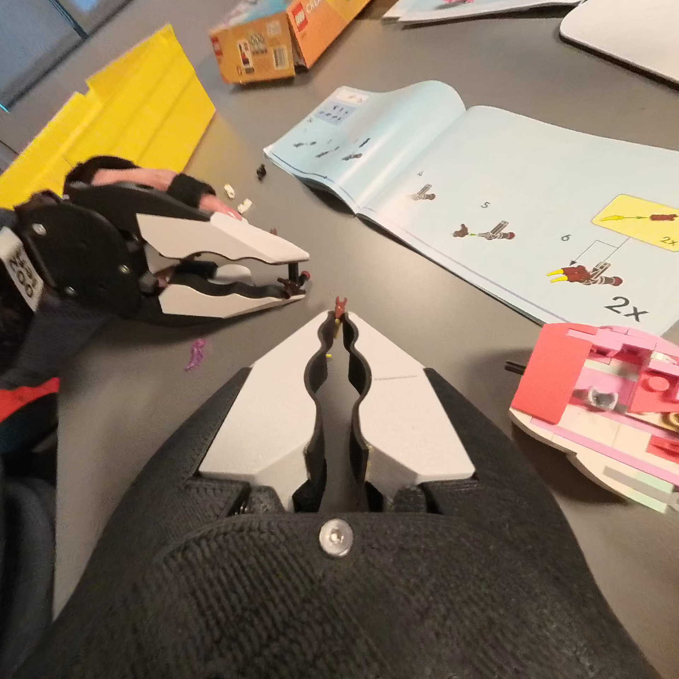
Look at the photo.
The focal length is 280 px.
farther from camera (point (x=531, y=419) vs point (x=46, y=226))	point (x=46, y=226)
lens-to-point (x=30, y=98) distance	187.7 cm
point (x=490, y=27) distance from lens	27.7 cm
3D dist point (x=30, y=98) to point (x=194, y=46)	115.3 cm
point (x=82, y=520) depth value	20.8 cm
